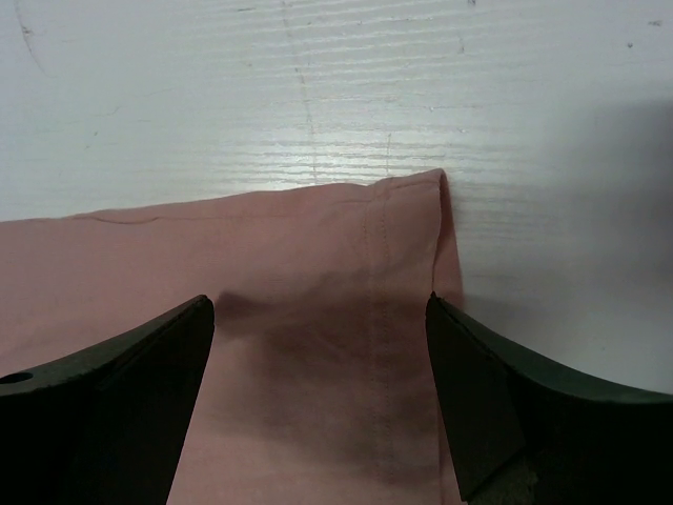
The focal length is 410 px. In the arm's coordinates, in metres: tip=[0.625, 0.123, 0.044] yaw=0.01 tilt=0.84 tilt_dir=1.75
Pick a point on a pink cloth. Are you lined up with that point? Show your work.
Pink cloth: pixel (317, 410)
Where the gripper would land if it went straight down: (331, 295)
Error right in the picture: about -0.007 m
Error up in the picture: about -0.051 m
Picture right, in the arm's axes = (cos(yaw), sin(yaw)) = (cos(0.01), sin(0.01)) = (1.000, 0.010)
Picture up, in the arm's axes = (-sin(yaw), cos(yaw)) = (-0.010, 1.000)
Move = error right * picture right + error up * picture up = -0.007 * (1.000, 0.010) + (-0.051) * (-0.010, 1.000) = (-0.006, -0.051) m
New position = tip + move = (0.625, 0.123) + (-0.006, -0.051) = (0.619, 0.072) m
Length of the move = sqrt((-0.006)^2 + (-0.051)^2) = 0.051 m
Lined up (within 0.02 m)? 0.051 >= 0.02, so no
